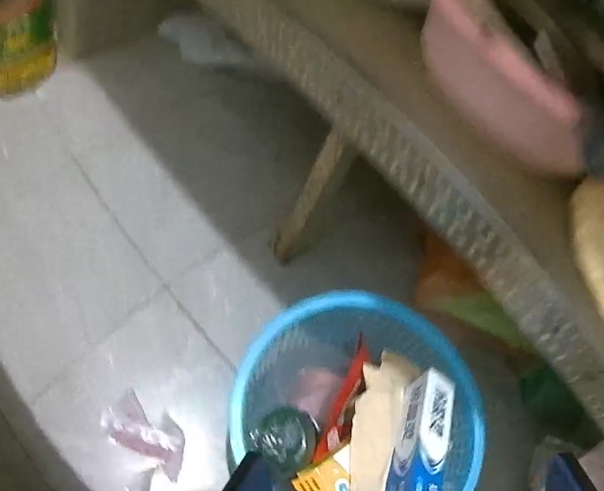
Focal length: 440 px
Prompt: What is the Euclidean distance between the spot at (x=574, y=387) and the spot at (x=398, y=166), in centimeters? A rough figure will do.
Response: I'd say 25 centimeters.

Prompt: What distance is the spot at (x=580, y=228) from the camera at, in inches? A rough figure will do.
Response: The spot at (x=580, y=228) sits about 13 inches away.

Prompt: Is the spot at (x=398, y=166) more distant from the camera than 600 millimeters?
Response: no

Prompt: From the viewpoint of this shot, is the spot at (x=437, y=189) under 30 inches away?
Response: yes

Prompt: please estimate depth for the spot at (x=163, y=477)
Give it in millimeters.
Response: 481 millimeters, roughly.

